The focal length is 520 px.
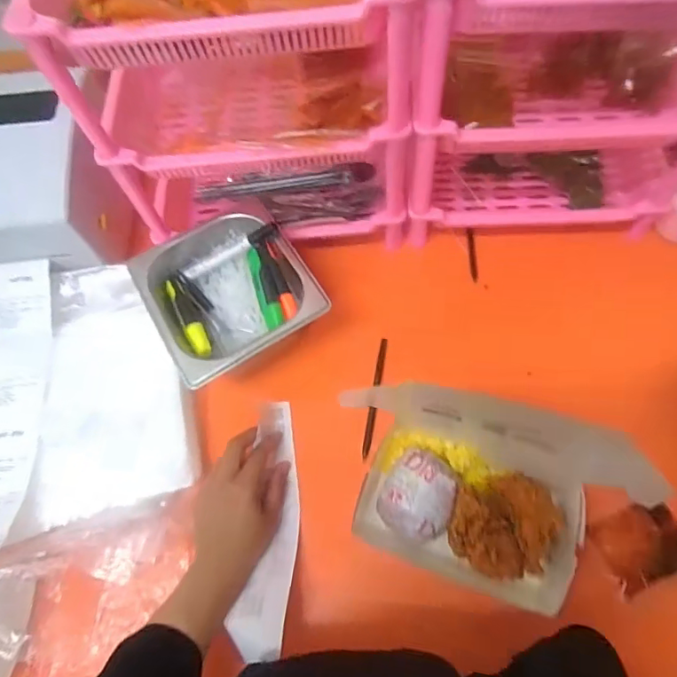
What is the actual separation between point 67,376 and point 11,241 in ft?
0.654

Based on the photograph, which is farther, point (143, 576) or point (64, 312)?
point (64, 312)

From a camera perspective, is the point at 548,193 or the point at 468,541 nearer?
the point at 468,541

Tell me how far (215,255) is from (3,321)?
0.244 m

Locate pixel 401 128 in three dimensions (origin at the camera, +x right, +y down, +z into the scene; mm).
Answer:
(59, -198, 473)

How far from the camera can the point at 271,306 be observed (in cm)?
56.0

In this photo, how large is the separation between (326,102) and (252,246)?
0.175 metres

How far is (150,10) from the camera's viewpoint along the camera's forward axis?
0.378 metres

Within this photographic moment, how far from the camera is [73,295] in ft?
2.012

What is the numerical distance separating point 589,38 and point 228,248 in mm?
450

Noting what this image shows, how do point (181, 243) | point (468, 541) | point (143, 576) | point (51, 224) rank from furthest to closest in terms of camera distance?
point (51, 224) > point (181, 243) > point (143, 576) > point (468, 541)

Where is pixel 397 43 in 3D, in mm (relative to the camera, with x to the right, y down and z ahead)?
(47, -235, 396)

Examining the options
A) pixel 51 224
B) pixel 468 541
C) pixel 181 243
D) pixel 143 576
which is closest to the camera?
pixel 468 541

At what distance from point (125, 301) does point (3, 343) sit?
133mm

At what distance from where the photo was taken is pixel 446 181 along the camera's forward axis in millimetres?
676

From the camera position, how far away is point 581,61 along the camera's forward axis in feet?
1.738

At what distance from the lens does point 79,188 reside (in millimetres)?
554

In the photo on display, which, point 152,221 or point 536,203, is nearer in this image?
point 152,221

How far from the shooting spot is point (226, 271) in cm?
59.5

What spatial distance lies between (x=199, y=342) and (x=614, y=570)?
1.509 feet

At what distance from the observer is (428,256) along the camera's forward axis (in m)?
0.651

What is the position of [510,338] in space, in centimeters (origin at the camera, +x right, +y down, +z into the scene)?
(21.1, -0.1, 63.2)

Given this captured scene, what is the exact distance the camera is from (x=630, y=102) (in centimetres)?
52.4
